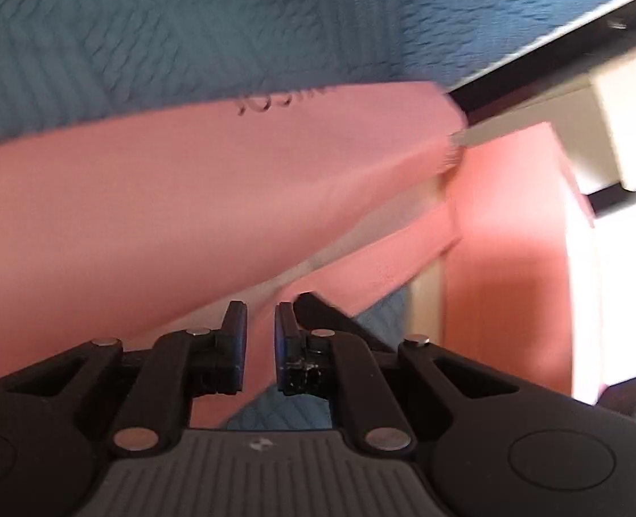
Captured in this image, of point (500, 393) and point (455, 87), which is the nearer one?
point (500, 393)

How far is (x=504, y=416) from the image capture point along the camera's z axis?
6.7 centimetres

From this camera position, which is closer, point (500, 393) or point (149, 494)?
point (149, 494)

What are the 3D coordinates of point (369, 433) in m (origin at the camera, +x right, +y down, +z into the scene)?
(0.009, 0.029, 0.065)

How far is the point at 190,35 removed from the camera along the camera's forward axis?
189 mm

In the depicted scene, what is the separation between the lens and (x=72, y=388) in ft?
0.224

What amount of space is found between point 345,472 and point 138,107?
166mm

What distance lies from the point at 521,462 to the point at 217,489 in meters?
0.046

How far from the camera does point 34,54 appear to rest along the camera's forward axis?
127 millimetres

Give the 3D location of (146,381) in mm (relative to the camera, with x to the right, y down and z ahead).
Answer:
(-33, 25, 76)

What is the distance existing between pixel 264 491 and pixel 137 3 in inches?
8.27

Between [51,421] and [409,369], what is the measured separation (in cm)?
7.4

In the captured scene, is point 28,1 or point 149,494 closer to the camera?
point 149,494

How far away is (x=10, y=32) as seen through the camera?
119 millimetres

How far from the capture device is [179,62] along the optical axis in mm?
182

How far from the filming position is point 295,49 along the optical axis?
0.248 meters

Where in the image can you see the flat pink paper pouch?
[127,220]

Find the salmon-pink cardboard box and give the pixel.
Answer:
(515, 254)

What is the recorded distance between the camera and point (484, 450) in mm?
59
